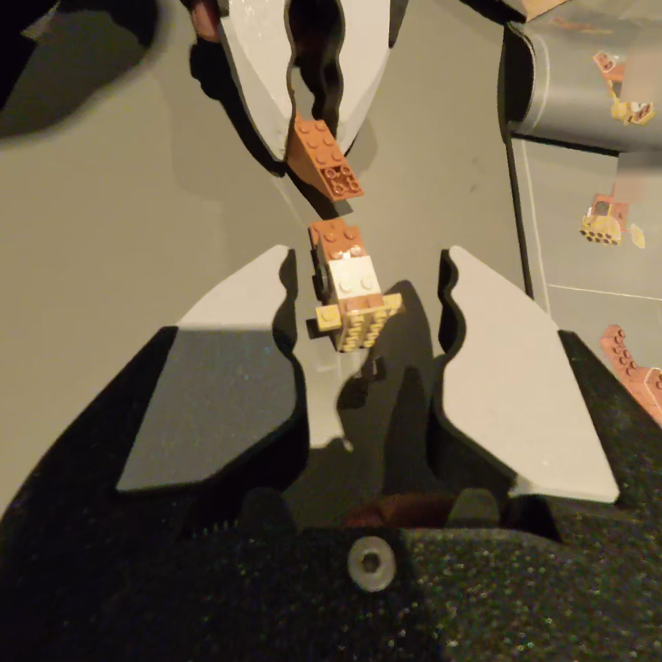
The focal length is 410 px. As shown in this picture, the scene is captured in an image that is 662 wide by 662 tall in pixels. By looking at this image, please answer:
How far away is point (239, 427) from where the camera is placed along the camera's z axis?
0.075m

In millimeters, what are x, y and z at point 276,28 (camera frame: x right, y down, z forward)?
(-21, -119, 149)

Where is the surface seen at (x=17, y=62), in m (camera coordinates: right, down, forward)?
(-0.170, -0.149, 0.226)

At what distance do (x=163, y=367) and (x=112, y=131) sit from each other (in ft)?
0.527

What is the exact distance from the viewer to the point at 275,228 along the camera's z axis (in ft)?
0.599

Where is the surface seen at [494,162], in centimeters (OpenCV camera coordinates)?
(9.1, -9.4, 20.8)

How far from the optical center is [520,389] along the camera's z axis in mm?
77

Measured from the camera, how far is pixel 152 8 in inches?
8.67

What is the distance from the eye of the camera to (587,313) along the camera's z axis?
0.585ft

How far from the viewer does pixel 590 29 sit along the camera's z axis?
23.1cm

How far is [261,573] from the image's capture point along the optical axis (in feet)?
0.176

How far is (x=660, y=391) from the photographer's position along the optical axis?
0.169 meters

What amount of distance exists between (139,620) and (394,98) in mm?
239

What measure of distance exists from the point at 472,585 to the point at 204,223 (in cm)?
16.7

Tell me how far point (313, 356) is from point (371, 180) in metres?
0.094

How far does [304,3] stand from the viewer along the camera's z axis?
190mm

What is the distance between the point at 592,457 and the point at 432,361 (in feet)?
0.341
